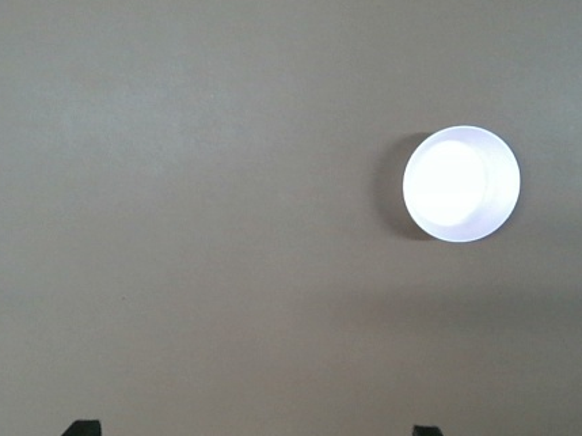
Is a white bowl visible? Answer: yes
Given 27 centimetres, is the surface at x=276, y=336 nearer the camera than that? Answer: no
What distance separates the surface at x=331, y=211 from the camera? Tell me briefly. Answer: 60.0 centimetres, roughly.
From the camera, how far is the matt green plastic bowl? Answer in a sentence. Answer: I don't see any matt green plastic bowl in this image.
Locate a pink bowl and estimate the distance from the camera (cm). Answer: This image doesn't seem to have a pink bowl in it.
